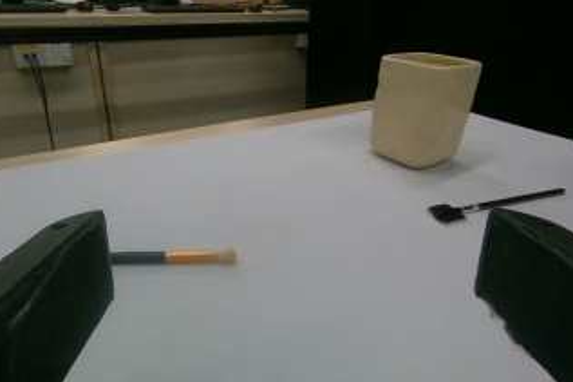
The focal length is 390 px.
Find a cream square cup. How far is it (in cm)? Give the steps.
Pixel: (423, 109)
Edge pixels: (373, 101), (467, 119)
Apparent span = √((467 − 373)² + (119 − 101)²) = 96 px
Physical span ≈ 10.1 cm
Depth = focal length × physical span / apparent span = 390 × 10.1 / 96 = 41.0 cm
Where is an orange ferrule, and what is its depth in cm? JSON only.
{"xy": [172, 256], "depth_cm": 27.5}
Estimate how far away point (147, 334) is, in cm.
21.9
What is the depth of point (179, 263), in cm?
27.5
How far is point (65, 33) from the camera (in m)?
0.98
